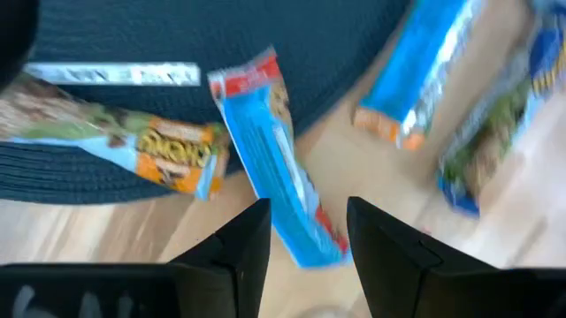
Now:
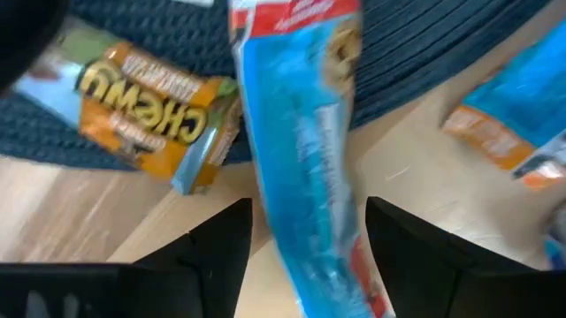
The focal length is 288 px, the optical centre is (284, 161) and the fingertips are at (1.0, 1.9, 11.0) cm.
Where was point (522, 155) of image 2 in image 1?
[397, 129]
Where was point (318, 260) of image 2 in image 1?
[296, 219]
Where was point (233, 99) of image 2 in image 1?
[224, 135]
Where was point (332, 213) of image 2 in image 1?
[295, 187]
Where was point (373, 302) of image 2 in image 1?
[338, 240]
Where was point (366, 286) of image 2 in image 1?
[330, 230]
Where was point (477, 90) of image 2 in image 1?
[363, 97]
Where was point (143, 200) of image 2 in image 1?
[174, 214]
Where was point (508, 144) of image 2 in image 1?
[388, 124]
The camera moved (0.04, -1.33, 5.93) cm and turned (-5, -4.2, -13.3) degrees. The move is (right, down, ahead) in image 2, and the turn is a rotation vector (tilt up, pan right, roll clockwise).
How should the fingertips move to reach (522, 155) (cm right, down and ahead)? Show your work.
In image 1: (397, 129)
Lens distortion: small
Without the rotation = (397, 129) rotated by (5, 4.2, 13.3) degrees = (431, 133)
Shift in x = 431 - 522 = -91 px
Pixels from centre = 431 - 284 = 147 px
Depth = (focal length · move right - pixels from centre · move ahead) / shift = (288 · 0.04 - 147 · 5.93) / (-91) = (11.52 - 871.71) / (-91) = -860.19 / (-91) = 9.5 cm
Right of the camera = (x - centre x) · depth / focal length = (522 - 284) · 9.5 / 288 = 7.9 cm
Down from the camera = (y - centre y) · depth / focal length = (155 - 161) · 9.5 / 288 = -0.2 cm
Offset = (right, down, depth) - fingertips = (7.9, -0.2, 9.5) - (1.0, 1.9, 11.0) = (6.9, -2.1, -1.5) cm
Is that point where the fingertips would close? no
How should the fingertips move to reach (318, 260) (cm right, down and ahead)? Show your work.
In image 1: (296, 219)
Lens distortion: small
Without the rotation = (296, 219) rotated by (5, 4.2, 13.3) degrees = (306, 197)
Shift in y = 197 - 260 = -63 px
Pixels from centre = 197 - 161 = 36 px
Depth = (focal length · move down - pixels from centre · move ahead) / shift = (288 · (-1.33) - 36 · 5.93) / (-63) = (-383.04 - 213.48) / (-63) = -596.52 / (-63) = 9.5 cm
Right of the camera = (x - centre x) · depth / focal length = (318 - 284) · 9.5 / 288 = 1.1 cm
Down from the camera = (y - centre y) · depth / focal length = (260 - 161) · 9.5 / 288 = 3.3 cm
Offset = (right, down, depth) - fingertips = (1.1, 3.3, 9.5) - (1.0, 1.9, 11.0) = (0.1, 1.4, -1.5) cm
Is that point where the fingertips would close? yes
